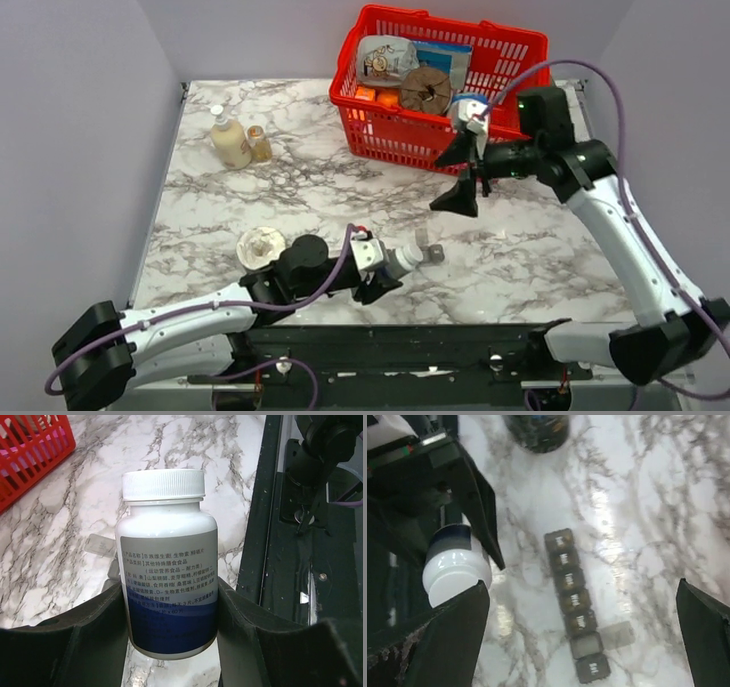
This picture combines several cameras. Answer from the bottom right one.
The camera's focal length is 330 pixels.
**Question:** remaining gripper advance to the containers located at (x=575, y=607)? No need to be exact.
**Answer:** Approximately 14 cm

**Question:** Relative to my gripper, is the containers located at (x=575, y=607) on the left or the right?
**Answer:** Left

